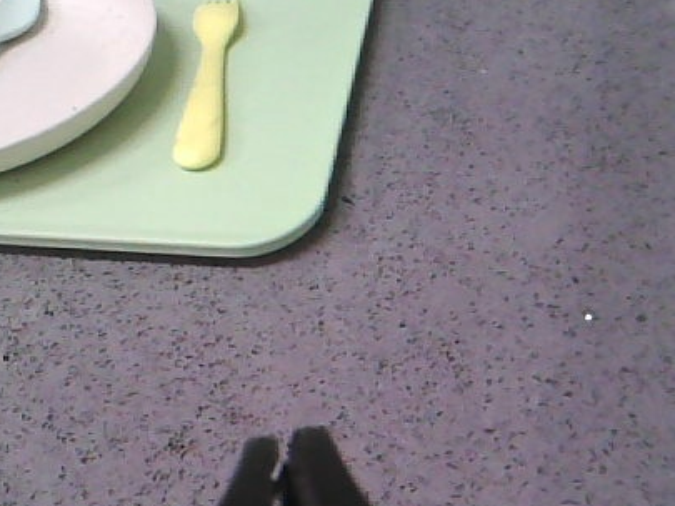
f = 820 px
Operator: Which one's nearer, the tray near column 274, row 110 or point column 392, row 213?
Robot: point column 392, row 213
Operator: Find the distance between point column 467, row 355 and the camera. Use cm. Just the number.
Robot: 29
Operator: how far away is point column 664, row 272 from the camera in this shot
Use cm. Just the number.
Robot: 31
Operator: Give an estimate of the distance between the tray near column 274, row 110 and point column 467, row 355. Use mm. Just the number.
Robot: 171
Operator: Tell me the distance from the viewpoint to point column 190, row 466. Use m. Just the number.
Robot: 0.27
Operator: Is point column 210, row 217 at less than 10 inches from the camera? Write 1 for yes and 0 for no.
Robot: 0
